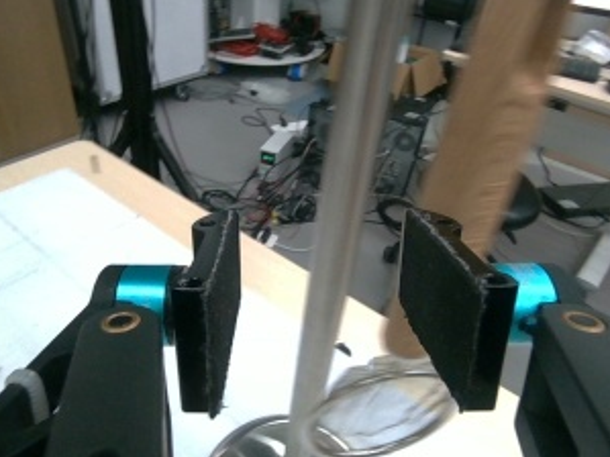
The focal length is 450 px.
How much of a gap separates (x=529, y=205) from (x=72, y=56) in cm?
200.2

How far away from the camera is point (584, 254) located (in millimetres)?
1804

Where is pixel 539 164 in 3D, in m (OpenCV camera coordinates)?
(1.265, -0.349, 2.482)

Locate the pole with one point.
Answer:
[341, 219]

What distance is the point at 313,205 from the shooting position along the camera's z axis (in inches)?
73.69

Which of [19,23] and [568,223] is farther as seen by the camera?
[568,223]

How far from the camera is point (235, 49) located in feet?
9.916

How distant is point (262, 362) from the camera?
459 mm

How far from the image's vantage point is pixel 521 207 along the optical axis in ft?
3.746

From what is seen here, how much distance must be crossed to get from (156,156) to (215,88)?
1.363 m

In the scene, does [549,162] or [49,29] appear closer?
[49,29]

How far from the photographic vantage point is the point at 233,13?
3.225 m

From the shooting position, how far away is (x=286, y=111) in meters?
2.671

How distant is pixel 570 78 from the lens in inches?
56.86

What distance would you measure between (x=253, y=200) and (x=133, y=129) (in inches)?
22.27

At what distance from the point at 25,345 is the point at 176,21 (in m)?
2.390

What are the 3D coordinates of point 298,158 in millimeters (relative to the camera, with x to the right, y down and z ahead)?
(-33, -335, 2115)
